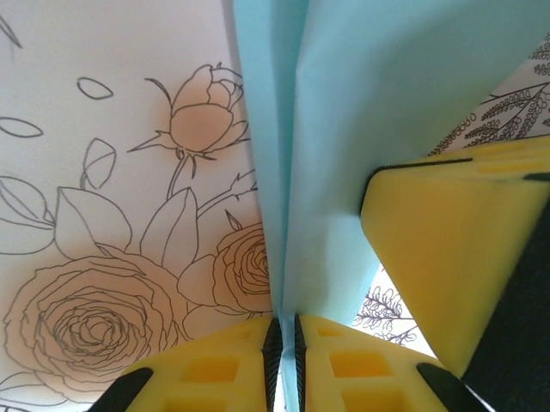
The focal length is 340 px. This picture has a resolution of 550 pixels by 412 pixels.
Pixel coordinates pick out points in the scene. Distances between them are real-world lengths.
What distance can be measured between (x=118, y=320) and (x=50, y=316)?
1.4 cm

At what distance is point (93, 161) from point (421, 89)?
75 millimetres

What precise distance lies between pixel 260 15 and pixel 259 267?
5.7 cm

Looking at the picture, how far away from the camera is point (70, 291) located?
0.244ft

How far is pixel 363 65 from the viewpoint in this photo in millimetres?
72

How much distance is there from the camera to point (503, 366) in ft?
0.164

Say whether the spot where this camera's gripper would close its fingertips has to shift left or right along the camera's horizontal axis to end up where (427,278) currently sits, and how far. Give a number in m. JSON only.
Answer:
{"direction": "right", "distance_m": 0.026}

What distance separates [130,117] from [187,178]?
1.7 centimetres

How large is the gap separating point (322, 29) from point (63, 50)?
0.050m

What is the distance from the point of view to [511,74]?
0.086 meters

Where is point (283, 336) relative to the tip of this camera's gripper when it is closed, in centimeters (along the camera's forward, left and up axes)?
(-0.2, 0.0, -0.1)

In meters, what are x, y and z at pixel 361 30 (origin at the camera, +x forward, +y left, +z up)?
(0.070, -0.017, 0.037)

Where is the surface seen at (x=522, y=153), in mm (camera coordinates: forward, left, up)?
(64, -48, 10)

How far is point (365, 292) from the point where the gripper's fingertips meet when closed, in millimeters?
25

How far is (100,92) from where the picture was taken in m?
0.064

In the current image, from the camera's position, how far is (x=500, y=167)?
0.181 ft

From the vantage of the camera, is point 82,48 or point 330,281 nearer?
point 82,48

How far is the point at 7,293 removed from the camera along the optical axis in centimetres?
7.1

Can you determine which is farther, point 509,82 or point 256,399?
point 509,82

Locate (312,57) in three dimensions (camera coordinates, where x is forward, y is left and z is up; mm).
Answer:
(70, -7, 31)

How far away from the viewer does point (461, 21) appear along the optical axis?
7.6 centimetres

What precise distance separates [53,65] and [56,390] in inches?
2.96

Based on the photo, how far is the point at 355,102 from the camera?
7.5cm
